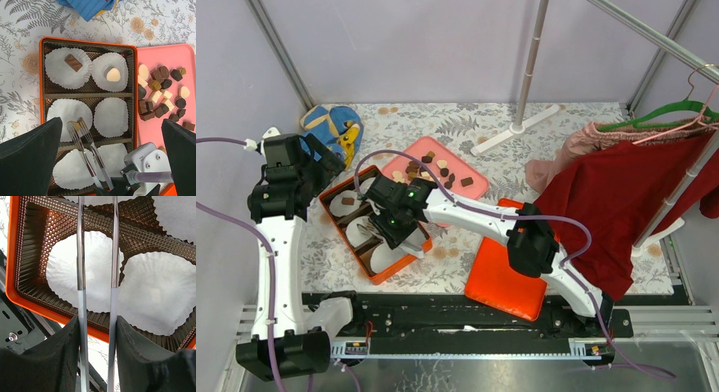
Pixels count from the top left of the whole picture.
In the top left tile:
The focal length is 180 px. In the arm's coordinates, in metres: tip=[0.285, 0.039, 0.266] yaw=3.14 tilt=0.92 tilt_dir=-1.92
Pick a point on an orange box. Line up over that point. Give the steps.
Orange box: pixel (40, 81)
Spot straight below the gripper: (67, 105)
Gap right in the picture ~ -0.053 m
Gap up in the picture ~ 0.047 m
Picture right, in the arm's axes = (cos(yaw), sin(yaw)) = (cos(3.14), sin(3.14)) = (-1.000, 0.002)
Picture up, in the arm's axes = (-sin(yaw), cos(yaw)) = (-0.002, -1.000)
Move = gap right * picture right + gap up * picture up = -0.053 * (-1.000, 0.002) + 0.047 * (-0.002, -1.000) = (0.053, -0.047) m
Goal = tip + move = (0.285, 0.039) + (0.053, -0.047) = (0.338, -0.008) m
Distance to move = sqrt(0.053**2 + (-0.047)**2) = 0.071 m
Lined up before the move (within 0.02 m)? 0.071 >= 0.02, so no
